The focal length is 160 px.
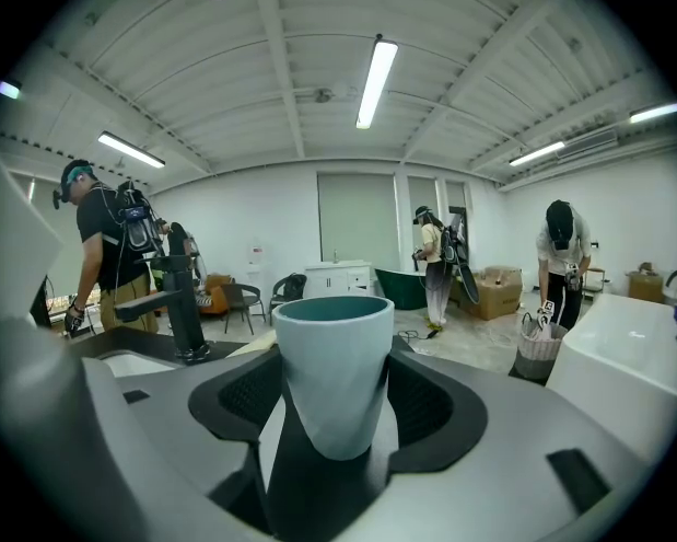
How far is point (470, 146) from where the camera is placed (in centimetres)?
217.5

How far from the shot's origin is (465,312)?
2.11 metres

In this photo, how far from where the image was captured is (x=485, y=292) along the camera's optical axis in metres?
1.79

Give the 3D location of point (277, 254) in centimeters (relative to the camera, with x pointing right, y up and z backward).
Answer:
(-110.1, 29.4, -287.3)

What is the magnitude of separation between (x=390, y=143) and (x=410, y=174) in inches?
31.08

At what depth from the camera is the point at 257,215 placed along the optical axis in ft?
9.14

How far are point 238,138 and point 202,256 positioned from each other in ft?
7.42

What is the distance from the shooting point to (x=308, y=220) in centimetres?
289.5

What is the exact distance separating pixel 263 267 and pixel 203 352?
2631 millimetres

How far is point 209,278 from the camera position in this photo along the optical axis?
2.56 m

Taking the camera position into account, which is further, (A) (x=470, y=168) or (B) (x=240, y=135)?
(A) (x=470, y=168)

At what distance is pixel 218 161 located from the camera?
244.2 centimetres

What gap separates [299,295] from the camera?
218.3 cm

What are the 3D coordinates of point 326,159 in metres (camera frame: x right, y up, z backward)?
(-0.217, 2.017, -2.660)

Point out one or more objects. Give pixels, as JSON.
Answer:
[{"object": "cup", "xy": [330, 371]}]

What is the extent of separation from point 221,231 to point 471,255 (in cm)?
534.0

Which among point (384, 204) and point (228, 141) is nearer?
point (228, 141)
